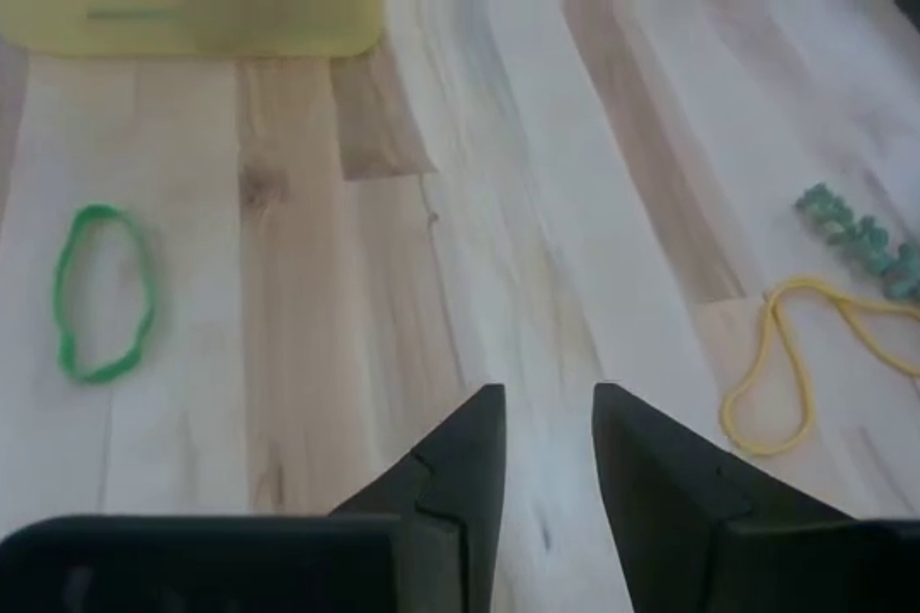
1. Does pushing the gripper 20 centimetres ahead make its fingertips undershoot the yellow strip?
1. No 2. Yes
1.
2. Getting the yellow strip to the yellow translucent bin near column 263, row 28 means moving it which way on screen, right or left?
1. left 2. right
1.
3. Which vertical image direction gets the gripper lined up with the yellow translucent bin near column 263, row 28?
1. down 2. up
2.
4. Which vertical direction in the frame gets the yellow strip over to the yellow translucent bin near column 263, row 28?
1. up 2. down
1.
